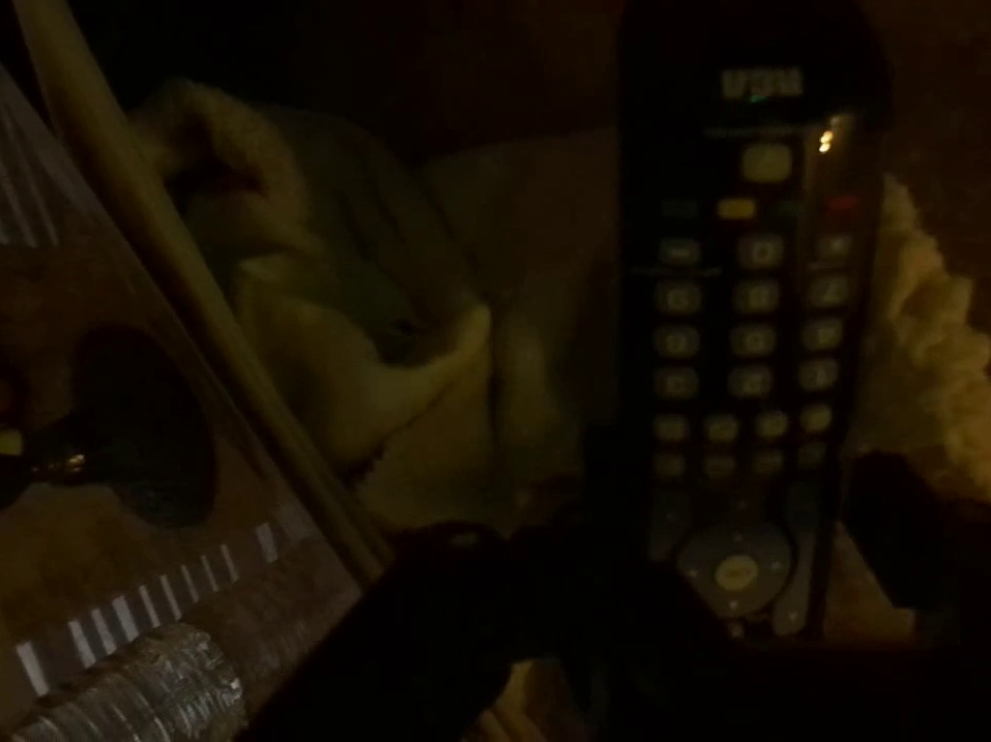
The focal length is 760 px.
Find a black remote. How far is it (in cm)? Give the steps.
Pixel: (753, 317)
Edge pixels: (620, 309), (864, 322)
Size in the image = sqrt((864 - 620)^2 + (322 - 309)^2) = 244 px
Physical size: about 4.4 cm
Distance from the camera = focal length * physical size / size in the image = 760 * 4.4 / 244 = 13.7 cm
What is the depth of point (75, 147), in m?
0.148
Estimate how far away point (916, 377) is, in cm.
14.6
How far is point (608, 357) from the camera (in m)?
0.156
